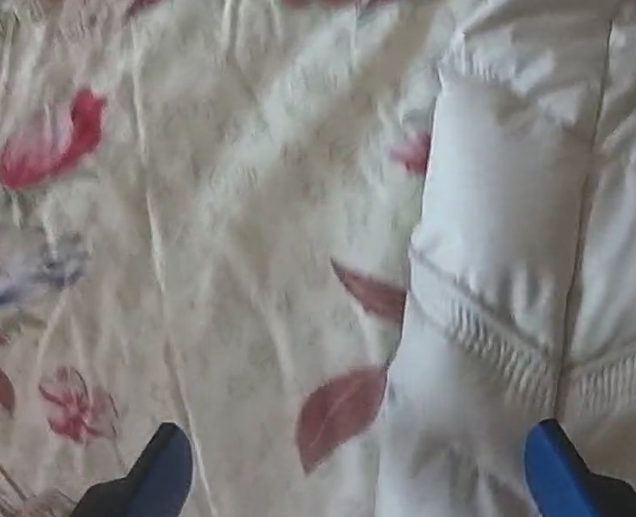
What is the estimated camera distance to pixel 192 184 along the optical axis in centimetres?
28.5

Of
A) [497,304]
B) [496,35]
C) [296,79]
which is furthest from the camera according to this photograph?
[296,79]

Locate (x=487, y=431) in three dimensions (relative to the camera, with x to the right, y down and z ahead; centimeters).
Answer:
(7.1, 7.3, 21.1)

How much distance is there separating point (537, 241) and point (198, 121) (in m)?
0.188

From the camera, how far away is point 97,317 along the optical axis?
0.910ft

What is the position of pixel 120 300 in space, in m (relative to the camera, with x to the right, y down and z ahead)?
(-0.107, 0.021, 0.278)

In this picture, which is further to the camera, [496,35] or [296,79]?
[296,79]

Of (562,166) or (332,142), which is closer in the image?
(562,166)

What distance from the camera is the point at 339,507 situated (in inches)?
10.40

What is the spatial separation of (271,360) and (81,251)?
0.403ft

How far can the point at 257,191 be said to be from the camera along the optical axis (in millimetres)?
283

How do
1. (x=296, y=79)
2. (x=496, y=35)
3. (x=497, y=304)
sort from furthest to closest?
(x=296, y=79)
(x=496, y=35)
(x=497, y=304)

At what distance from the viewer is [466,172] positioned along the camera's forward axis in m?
0.237

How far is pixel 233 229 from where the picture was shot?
28.1 cm

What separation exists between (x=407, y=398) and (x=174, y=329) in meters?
0.127

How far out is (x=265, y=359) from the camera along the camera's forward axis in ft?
0.901

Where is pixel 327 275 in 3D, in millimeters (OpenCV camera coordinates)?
(5, 9, 279)

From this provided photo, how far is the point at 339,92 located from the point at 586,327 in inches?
6.92

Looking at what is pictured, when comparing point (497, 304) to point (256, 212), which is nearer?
point (497, 304)

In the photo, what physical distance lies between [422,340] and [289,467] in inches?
4.04

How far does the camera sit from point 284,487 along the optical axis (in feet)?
0.875

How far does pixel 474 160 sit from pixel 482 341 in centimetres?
8.3

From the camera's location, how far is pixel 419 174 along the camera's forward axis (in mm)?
281
